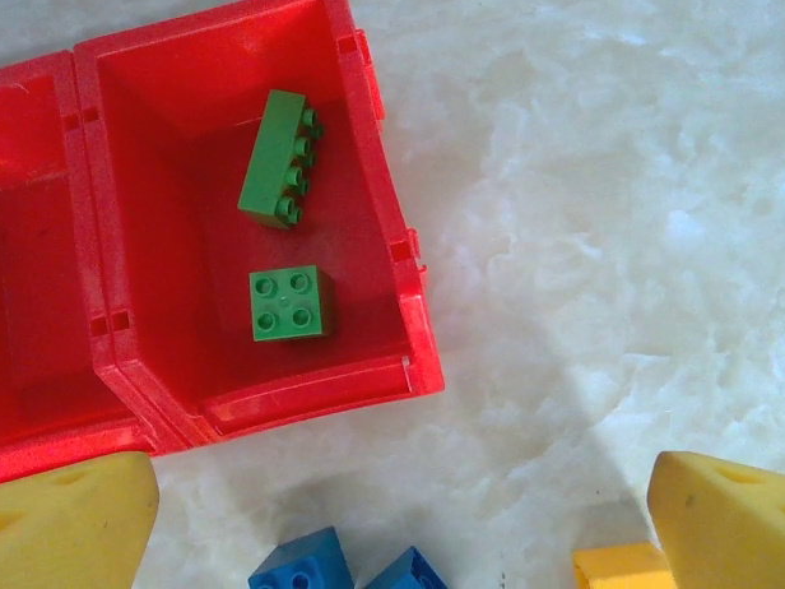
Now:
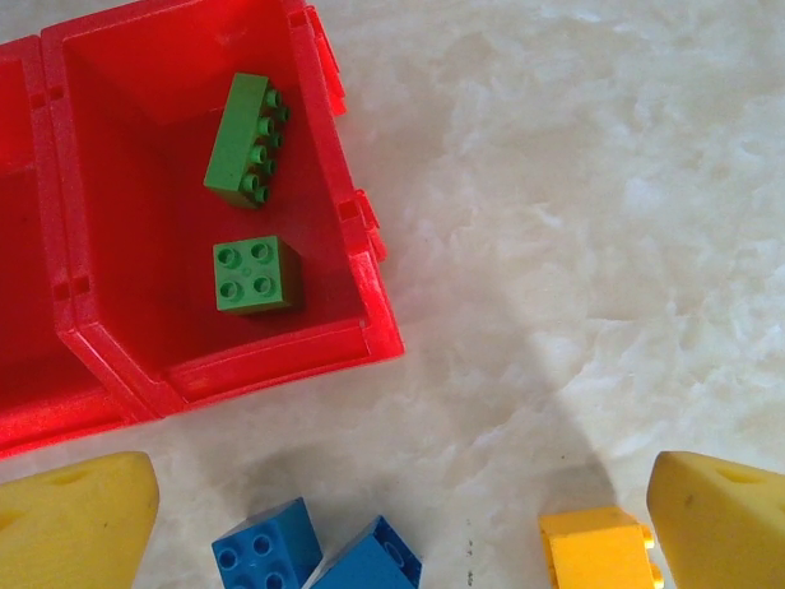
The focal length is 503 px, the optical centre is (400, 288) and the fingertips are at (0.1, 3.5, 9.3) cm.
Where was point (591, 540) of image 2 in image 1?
[630, 583]
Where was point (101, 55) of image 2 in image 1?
[135, 73]
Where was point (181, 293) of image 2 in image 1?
[211, 317]
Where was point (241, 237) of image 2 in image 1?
[277, 264]
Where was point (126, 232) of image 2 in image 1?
[160, 259]
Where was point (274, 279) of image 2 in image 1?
[313, 311]
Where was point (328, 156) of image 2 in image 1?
[378, 190]
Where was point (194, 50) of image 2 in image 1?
[230, 67]
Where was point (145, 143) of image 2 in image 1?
[174, 159]
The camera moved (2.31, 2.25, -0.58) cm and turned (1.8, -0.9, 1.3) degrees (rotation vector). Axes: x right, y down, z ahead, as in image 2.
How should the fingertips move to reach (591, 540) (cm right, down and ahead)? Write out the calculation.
Match in image 1: (630, 583)
Lens distortion: small
Without the rotation = (630, 583) rotated by (-1.8, 0.9, -1.3) degrees = (651, 601)
Parallax in y = 601 - 540 = 61 px
Pixels from centre = 601 - 288 = 313 px
Depth = (focal length * move down - pixels from centre * move ahead) / parallax = (503 * 2.25 - 313 * (-0.58)) / 61 = (1131.75 - (-181.54)) / 61 = 1313.29 / 61 = 21.5 cm
Right of the camera ~ 8.3 cm
Down from the camera ~ 10.9 cm
From the fingertips = (right, down, depth) - fingertips = (8.3, 10.9, 21.5) - (0.1, 3.5, 9.3) = (8.2, 7.4, 12.2) cm
If I closed now, would that point be between the fingertips? no
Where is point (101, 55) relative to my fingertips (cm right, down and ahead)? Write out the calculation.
Match in image 1: (135, 73)
Lens distortion: small
Without the rotation = (135, 73) rotated by (-1.8, 0.9, -1.3) degrees = (144, 99)
Parallax in y = 99 - 55 = 44 px
Pixels from centre = 99 - 288 = -189 px
Depth = (focal length * move down - pixels from centre * move ahead) / parallax = (503 * 2.25 - (-189) * (-0.58)) / 44 = (1131.75 - 109.62) / 44 = 1022.13 / 44 = 23.2 cm
Right of the camera ~ -14.0 cm
Down from the camera ~ -10.9 cm
From the fingertips = (right, down, depth) - fingertips = (-14.0, -10.9, 23.2) - (0.1, 3.5, 9.3) = (-14.1, -14.4, 13.9) cm
If I closed now, would that point be between the fingertips? no
